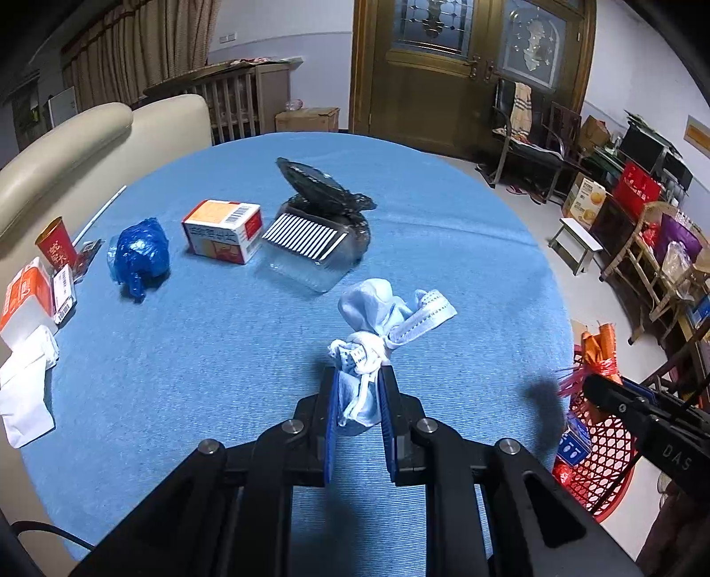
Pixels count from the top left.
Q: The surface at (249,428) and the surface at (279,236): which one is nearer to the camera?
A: The surface at (249,428)
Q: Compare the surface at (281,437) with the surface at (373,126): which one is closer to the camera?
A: The surface at (281,437)
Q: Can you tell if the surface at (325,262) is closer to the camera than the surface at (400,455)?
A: No
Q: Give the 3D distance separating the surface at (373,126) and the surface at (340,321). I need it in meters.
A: ~2.575 m
